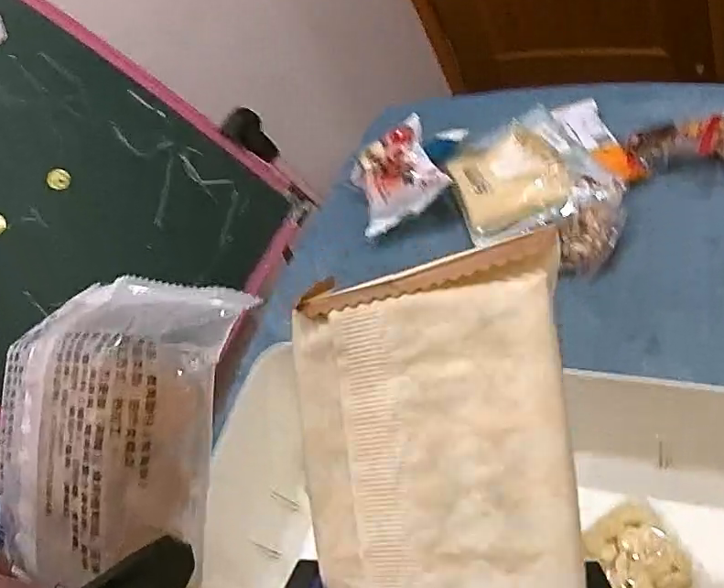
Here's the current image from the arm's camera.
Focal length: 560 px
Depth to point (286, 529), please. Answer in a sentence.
Point (286, 529) is at a depth of 0.367 metres.
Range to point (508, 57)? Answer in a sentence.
The distance between the camera and point (508, 57) comes out to 1.640 metres.
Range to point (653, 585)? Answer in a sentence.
The camera sees point (653, 585) at a depth of 0.216 metres.
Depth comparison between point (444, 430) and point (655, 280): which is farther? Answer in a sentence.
Of point (444, 430) and point (655, 280), the one farther from the camera is point (655, 280).
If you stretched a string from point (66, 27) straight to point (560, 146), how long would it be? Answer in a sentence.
distance from point (66, 27) to point (560, 146) is roughly 0.712 metres
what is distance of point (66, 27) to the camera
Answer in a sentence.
Point (66, 27) sits 0.687 metres from the camera.
